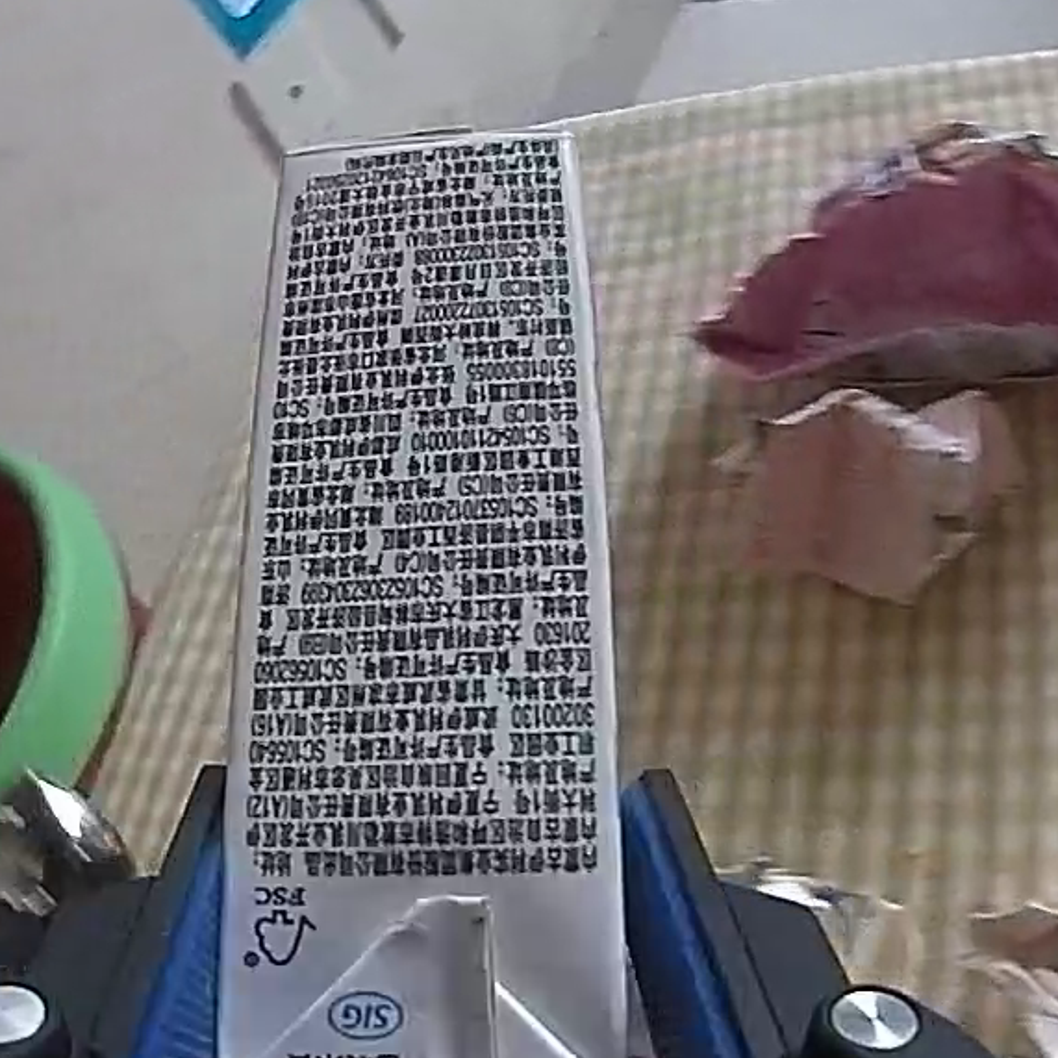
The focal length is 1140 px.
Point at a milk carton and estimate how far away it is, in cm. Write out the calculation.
Location: (423, 577)
Edges: (237, 627), (613, 615)
Apparent span = √((613 − 237)² + (627 − 615)²) = 376 px
True span ≈ 3.8 cm
Distance = focal length × true span / apparent span = 1140 × 3.8 / 376 = 11.5 cm
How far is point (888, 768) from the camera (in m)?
0.246
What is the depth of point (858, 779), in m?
0.248
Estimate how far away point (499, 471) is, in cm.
11.6
